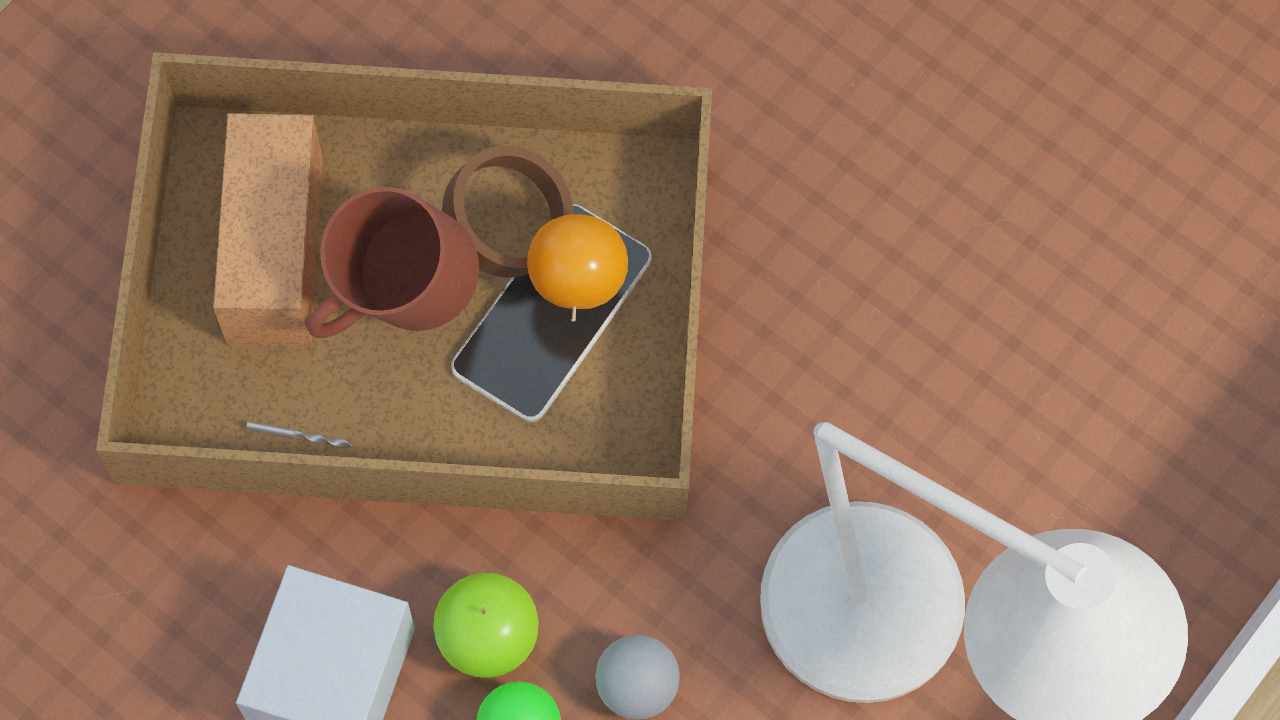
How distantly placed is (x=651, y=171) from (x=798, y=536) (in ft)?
0.987

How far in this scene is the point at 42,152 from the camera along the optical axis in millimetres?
1901

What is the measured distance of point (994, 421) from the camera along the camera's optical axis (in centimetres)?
184.1

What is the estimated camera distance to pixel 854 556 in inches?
67.20

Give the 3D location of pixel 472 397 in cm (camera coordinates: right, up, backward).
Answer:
(-11.9, -2.7, -183.7)

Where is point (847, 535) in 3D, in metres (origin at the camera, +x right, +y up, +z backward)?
(0.134, -0.114, -1.676)

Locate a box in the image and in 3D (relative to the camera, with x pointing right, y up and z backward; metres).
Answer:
(268,229), at (-0.259, 0.091, -1.801)

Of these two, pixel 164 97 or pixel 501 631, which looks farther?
pixel 164 97

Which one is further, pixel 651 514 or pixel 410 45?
pixel 410 45

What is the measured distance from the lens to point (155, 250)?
1868 mm

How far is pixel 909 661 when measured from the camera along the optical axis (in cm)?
176.0

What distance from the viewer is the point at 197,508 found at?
180.8 cm

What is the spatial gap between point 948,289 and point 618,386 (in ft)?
0.824

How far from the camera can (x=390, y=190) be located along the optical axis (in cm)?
173.4

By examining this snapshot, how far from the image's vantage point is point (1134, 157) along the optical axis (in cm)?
191.4

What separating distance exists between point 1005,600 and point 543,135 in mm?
581

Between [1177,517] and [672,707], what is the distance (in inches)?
15.00

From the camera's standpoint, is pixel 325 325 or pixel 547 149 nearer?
pixel 325 325
